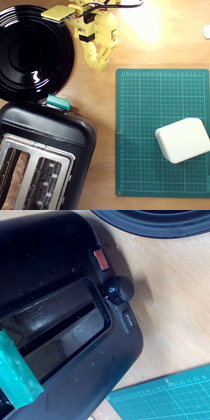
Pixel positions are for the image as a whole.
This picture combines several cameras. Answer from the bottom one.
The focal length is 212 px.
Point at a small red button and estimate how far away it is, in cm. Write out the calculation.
Position in the image: (100, 259)
Endpoints: (97, 250), (106, 269)
Apparent span = sqrt((106 - 97)^2 + (269 - 250)^2) = 21 px
Actual span ≈ 2.8 cm
Distance from the camera = focal length * actual span / apparent span = 212 * 2.8 / 21 = 28.3 cm
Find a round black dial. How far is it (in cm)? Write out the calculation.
Position in the image: (119, 290)
Endpoints: (116, 276), (123, 302)
Apparent span = sqrt((123 - 116)^2 + (302 - 276)^2) = 27 px
Actual span ≈ 3.6 cm
Distance from the camera = focal length * actual span / apparent span = 212 * 3.6 / 27 = 28.3 cm
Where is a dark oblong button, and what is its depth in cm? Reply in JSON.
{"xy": [129, 319], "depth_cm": 31.5}
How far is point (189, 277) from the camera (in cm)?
28.8
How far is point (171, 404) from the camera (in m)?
0.428
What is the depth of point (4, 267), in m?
0.202
